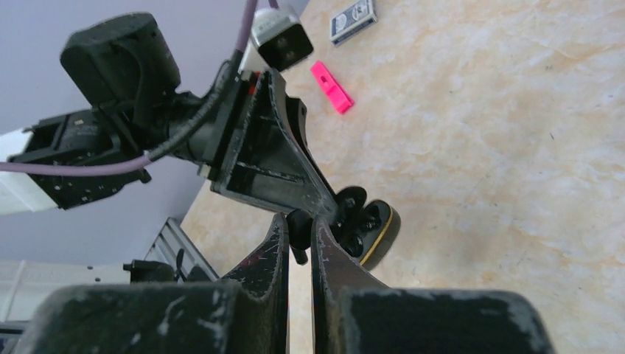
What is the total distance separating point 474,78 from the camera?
38.9 centimetres

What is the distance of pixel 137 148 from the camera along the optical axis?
0.266 meters

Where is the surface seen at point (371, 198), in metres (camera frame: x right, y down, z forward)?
(0.077, 0.024, 0.415)

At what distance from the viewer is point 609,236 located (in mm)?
254

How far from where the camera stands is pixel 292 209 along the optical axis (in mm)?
215

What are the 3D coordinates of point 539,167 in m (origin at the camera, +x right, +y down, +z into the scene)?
(0.220, -0.012, 0.305)

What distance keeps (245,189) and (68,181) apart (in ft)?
0.510

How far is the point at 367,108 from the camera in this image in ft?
1.593

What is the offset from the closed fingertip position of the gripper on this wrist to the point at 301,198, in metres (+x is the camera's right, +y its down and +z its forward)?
(-0.004, -0.008, 0.070)

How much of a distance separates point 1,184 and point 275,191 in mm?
218

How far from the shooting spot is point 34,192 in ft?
0.839

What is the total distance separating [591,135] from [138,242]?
81.5 centimetres

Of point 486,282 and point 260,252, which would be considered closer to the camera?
point 260,252

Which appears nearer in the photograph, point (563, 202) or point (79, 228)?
point (563, 202)

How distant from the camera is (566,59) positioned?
0.330 m

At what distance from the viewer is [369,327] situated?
3.2cm

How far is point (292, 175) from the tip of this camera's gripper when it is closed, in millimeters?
78

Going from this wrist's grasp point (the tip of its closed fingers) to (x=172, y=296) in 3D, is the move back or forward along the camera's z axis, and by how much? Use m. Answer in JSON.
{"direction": "back", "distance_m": 0.115}

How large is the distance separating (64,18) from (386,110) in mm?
562

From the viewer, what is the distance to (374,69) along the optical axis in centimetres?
51.2

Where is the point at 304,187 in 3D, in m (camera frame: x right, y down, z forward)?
(-0.005, 0.006, 0.220)

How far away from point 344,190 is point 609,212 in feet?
0.744

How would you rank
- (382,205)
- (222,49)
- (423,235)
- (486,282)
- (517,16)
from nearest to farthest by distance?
1. (382,205)
2. (486,282)
3. (423,235)
4. (517,16)
5. (222,49)

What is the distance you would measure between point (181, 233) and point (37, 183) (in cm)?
45.4

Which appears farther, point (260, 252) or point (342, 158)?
point (342, 158)

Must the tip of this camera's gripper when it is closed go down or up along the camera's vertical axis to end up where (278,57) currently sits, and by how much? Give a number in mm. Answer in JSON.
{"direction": "up", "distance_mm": 124}

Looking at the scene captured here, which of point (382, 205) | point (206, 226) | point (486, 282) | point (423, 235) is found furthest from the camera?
point (206, 226)
